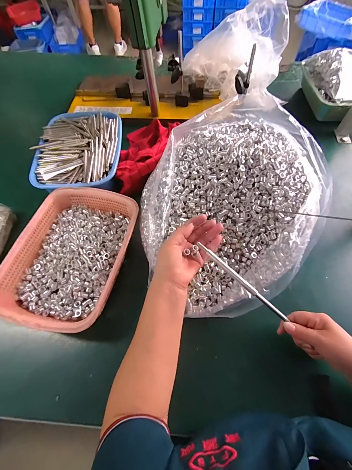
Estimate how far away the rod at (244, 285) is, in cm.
38.4
